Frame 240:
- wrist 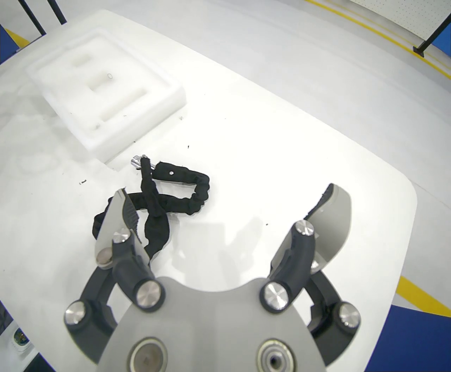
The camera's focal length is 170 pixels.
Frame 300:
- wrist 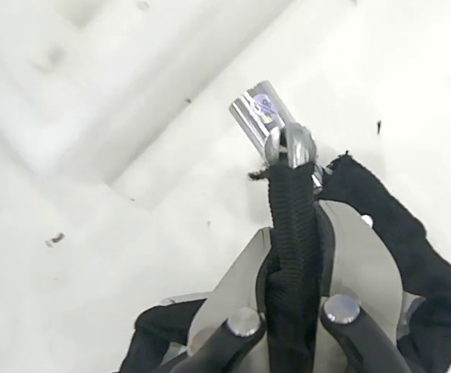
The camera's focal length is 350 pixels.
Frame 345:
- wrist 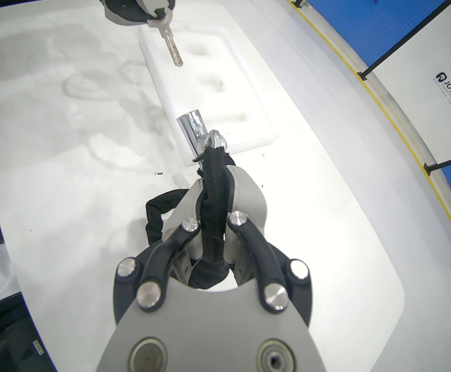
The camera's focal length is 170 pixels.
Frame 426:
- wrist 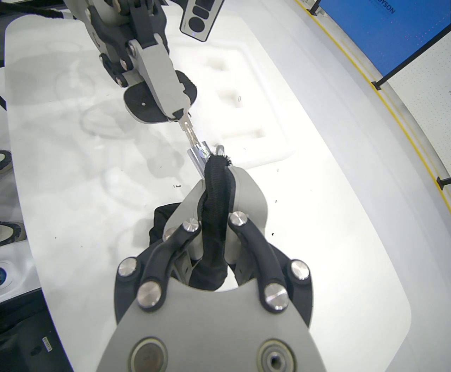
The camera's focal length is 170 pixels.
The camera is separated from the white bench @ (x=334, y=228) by 35.1 cm.
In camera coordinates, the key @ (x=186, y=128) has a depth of 14.1 cm.
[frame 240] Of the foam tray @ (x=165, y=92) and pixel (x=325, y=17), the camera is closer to the foam tray @ (x=165, y=92).
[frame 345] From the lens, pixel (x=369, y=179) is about 135.2 cm away.
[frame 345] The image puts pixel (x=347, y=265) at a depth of 32.9 cm.
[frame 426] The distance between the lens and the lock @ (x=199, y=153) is 13.3 cm.
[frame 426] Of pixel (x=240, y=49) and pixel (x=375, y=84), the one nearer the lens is pixel (x=240, y=49).
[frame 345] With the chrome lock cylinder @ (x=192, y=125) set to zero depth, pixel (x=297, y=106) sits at 126.4 cm.
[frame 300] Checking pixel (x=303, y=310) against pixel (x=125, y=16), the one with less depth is pixel (x=303, y=310).
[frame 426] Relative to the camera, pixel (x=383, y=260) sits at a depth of 36.8 cm.
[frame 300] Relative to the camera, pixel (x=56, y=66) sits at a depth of 18.7 cm.
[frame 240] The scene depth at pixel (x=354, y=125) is 109.9 cm.
